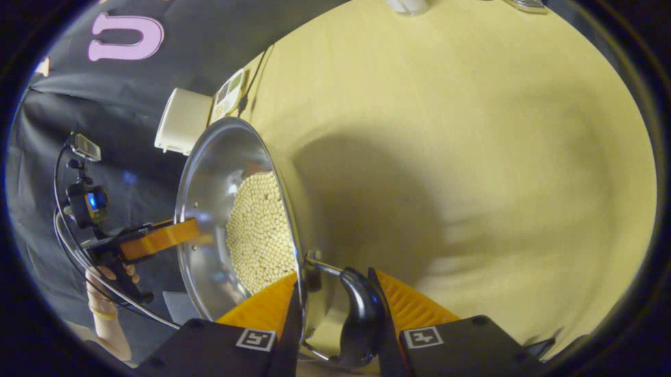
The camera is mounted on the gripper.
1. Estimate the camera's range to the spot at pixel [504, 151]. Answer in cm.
Estimated at 16.2 cm.
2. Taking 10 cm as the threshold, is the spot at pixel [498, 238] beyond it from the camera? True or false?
True.
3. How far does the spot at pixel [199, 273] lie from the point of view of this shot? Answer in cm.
About 26.3 cm.
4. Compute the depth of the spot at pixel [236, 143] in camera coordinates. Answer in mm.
It's roughly 234 mm from the lens.
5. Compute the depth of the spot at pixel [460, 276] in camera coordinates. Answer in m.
Roughly 0.174 m from the viewpoint.
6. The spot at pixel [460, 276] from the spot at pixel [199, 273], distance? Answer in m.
approx 0.345 m
